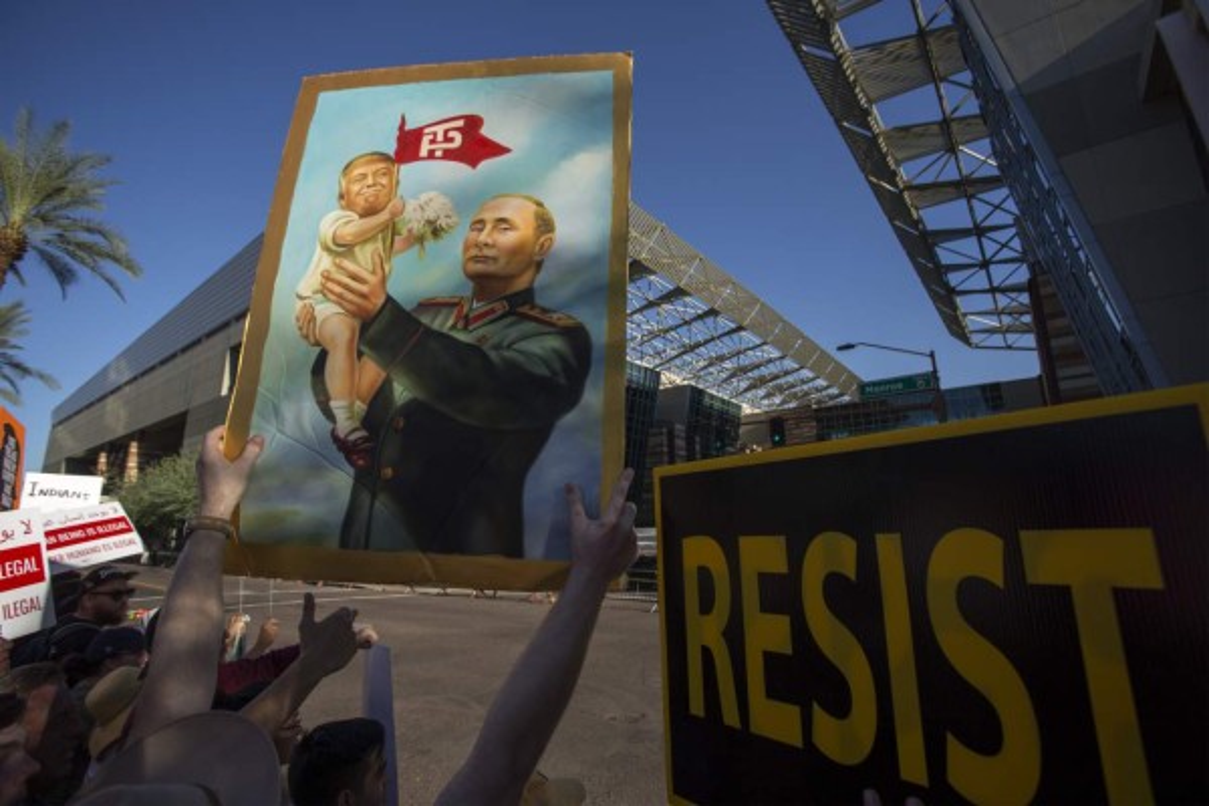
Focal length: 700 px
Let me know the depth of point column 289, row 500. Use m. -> Approx. 1.213m.
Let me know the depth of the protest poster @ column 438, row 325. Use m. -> Approx. 1.234m.
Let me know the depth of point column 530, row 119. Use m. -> Approx. 1.303m.
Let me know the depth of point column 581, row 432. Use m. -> Approx. 1.150m.
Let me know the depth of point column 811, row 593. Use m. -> Approx. 0.922m.
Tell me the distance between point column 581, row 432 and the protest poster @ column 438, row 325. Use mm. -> Approx. 325mm.
